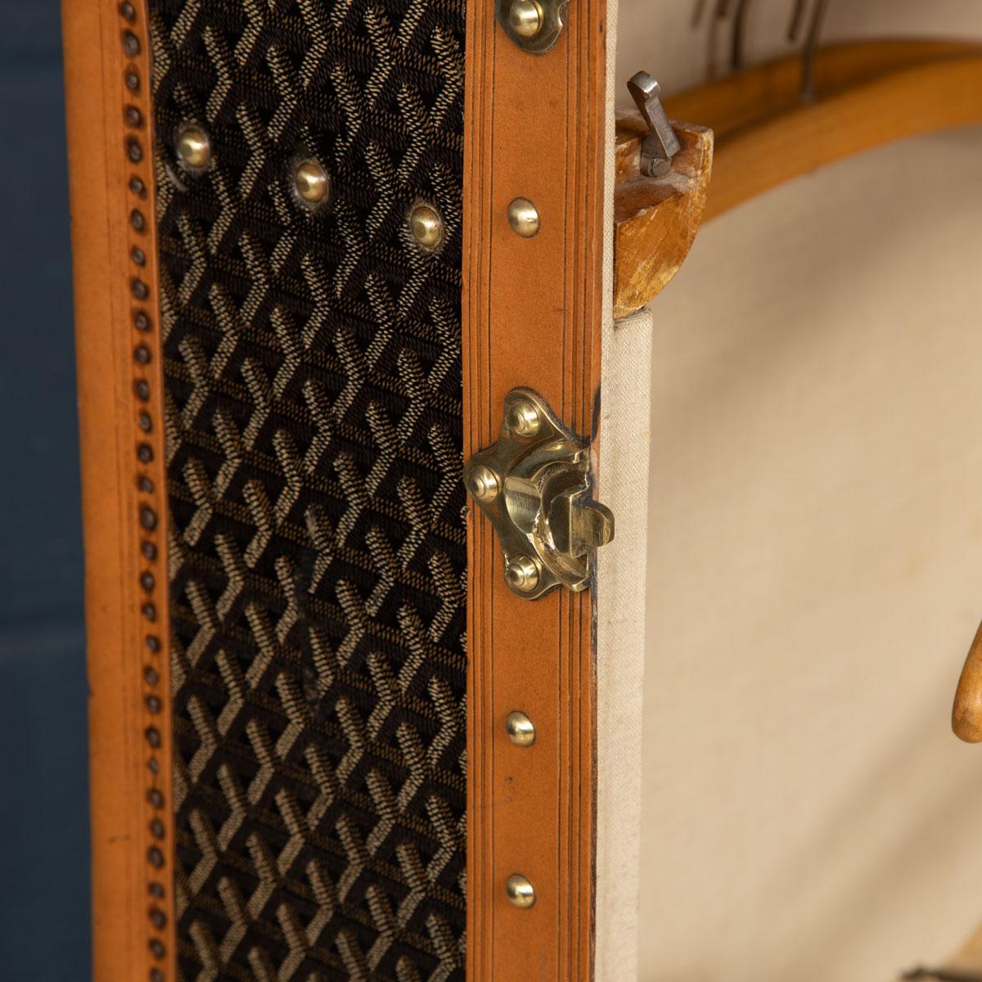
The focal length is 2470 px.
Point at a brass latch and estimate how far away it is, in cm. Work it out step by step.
Location: (540, 499)
Edges: (512, 389), (558, 585)
Apparent size = sqrt((558 - 512)**2 + (585 - 389)**2) = 201 px
Physical size ~ 5.4 cm
Distance from the camera = focal length * physical size / apparent size = 2470 * 5.4 / 201 = 66.4 cm
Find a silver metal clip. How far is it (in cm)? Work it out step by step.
Location: (656, 127)
Edges: (642, 72), (663, 175)
Apparent size = sqrt((663 - 642)**2 + (175 - 72)**2) = 105 px
Physical size ~ 2.8 cm
Distance from the camera = focal length * physical size / apparent size = 2470 * 2.8 / 105 = 65.9 cm
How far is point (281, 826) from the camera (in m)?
0.780
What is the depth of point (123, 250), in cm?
75.6
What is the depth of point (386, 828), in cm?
74.7
